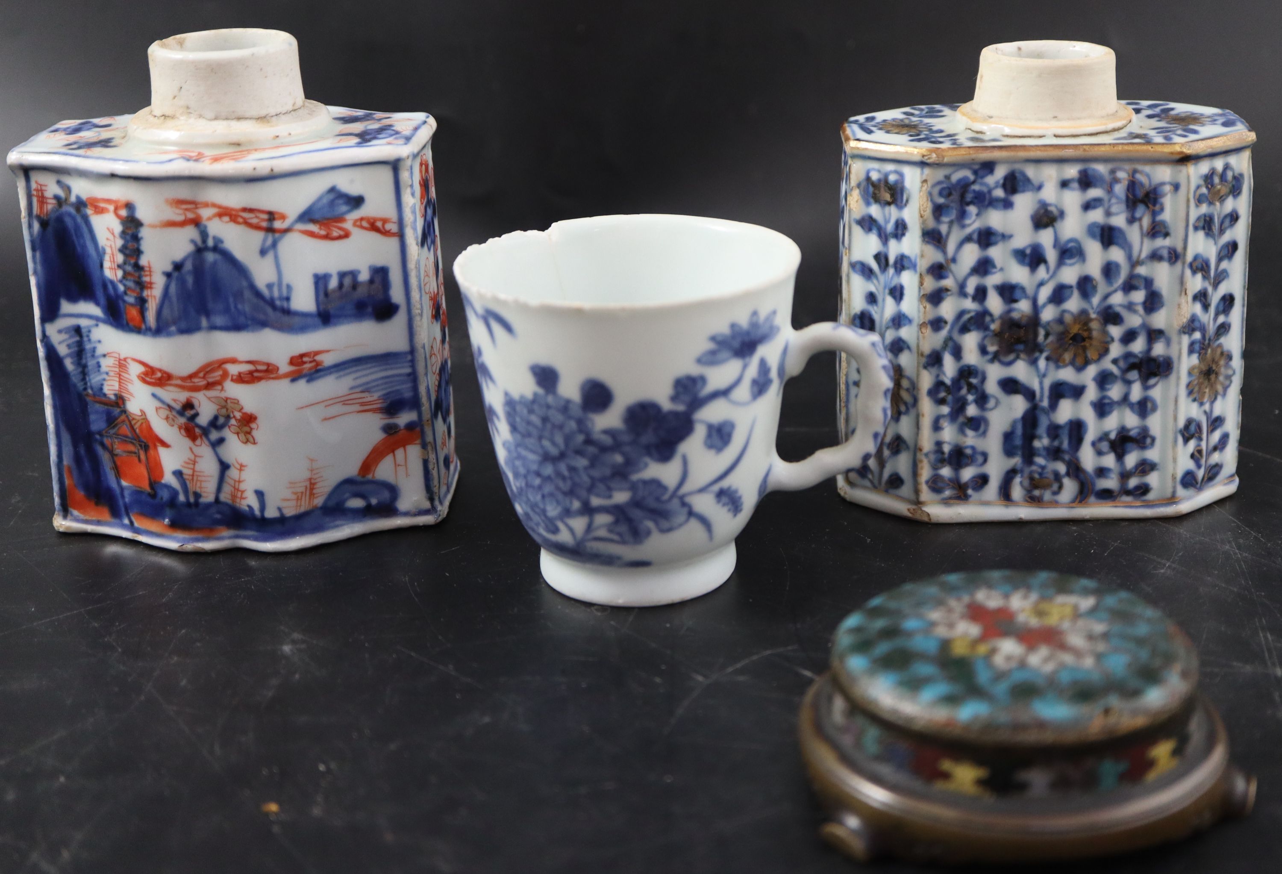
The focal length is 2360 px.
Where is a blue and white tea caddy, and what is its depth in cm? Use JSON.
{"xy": [1050, 294], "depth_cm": 47.8}
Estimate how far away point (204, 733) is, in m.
0.43
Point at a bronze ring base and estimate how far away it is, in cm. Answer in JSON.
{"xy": [1004, 825], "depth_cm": 37.5}
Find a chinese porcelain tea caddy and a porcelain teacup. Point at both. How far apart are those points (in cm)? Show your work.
Chinese porcelain tea caddy: pixel (240, 310), depth ≈ 47.4 cm
Porcelain teacup: pixel (646, 392), depth ≈ 43.7 cm
Offset in the image plane ≈ 8.3 cm
Depth offset = 47.4 - 43.7 = 3.7 cm
Distance = sqrt(offset in the image plane^2 + depth offset^2) = sqrt(8.3^2 + 3.7^2) = 9.1 cm
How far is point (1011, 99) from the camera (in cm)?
47.9
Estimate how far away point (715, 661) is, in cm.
44.6
